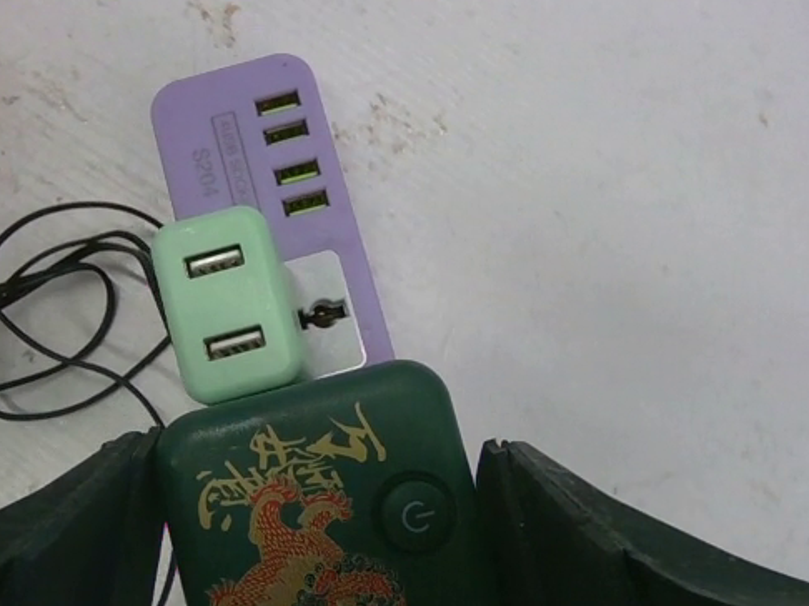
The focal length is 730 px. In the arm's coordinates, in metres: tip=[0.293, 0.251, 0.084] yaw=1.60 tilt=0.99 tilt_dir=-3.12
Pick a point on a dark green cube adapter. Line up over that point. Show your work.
Dark green cube adapter: pixel (327, 526)
Going straight down, the gripper lands at: (324, 448)
Offset right in the image ≈ 0.001 m
Offset up in the image ≈ -0.013 m
Image right, in the arm's axes = (cos(yaw), sin(yaw)) = (cos(1.60), sin(1.60)) = (-0.029, 1.000)
Image up, in the arm's axes = (-sin(yaw), cos(yaw)) = (-1.000, -0.029)
Move = offset right · image right + offset up · image up = 0.001 · (-0.029, 1.000) + (-0.013) · (-1.000, -0.029) = (0.013, 0.001) m
Goal = tip + move = (0.293, 0.251) + (0.013, 0.001) = (0.306, 0.252) m
Length of the move = √(0.013² + 0.001²) = 0.013 m
Lined up before moving (within 0.02 m)? 0.013 < 0.02, so yes
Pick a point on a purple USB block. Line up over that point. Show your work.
Purple USB block: pixel (238, 115)
Going straight down, the gripper lands at: (324, 448)
Offset right in the image ≈ -0.024 m
Offset up in the image ≈ 0.094 m
Image right, in the arm's axes = (cos(yaw), sin(yaw)) = (cos(1.60), sin(1.60)) = (-0.029, 1.000)
Image up, in the arm's axes = (-sin(yaw), cos(yaw)) = (-1.000, -0.029)
Move = offset right · image right + offset up · image up = -0.024 · (-0.029, 1.000) + 0.094 · (-1.000, -0.029) = (-0.093, -0.027) m
Goal = tip + move = (0.293, 0.251) + (-0.093, -0.027) = (0.200, 0.224) m
Length of the move = √((-0.093)² + (-0.027)²) = 0.097 m
Lined up before moving (within 0.02 m)? 0.097 ≥ 0.02, so no
